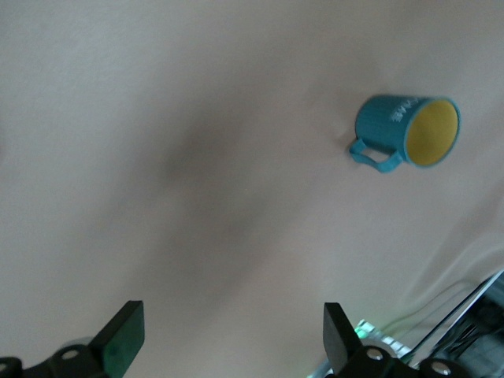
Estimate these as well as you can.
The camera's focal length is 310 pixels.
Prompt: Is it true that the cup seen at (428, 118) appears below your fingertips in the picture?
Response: no

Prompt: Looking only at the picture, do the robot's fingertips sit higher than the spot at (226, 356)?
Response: yes

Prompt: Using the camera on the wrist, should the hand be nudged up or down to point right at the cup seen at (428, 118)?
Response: up

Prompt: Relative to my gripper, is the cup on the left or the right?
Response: right

